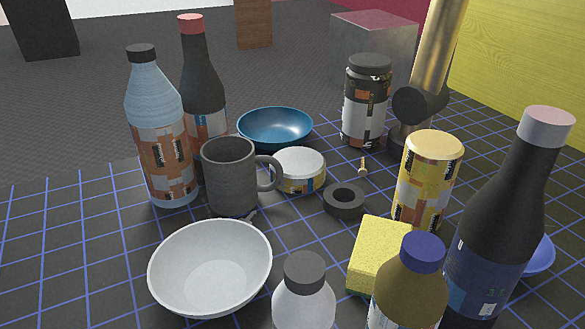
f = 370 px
What's the distance to the bottle at pixel x=200, y=89 from the camera position?
=> approx. 0.474 metres
Can you tell me whether the bowl at pixel x=275, y=127 or the point at x=116, y=113 is closer to the camera?
=> the bowl at pixel x=275, y=127
Along the viewing direction, how far away is the jar at pixel x=365, y=99?
=> approx. 0.576 metres
How far is the point at x=370, y=108 from me, looking through this camera?
=> approx. 0.584 metres
how far away is the can at pixel x=426, y=178 from the camera in this shot
=> approx. 0.414 metres
dist the can at pixel x=426, y=178 to the bowl at pixel x=275, y=127?
=> approx. 0.341 metres
what's the real distance the bottle at pixel x=200, y=89 to the point at x=233, y=150
=> approx. 0.094 metres
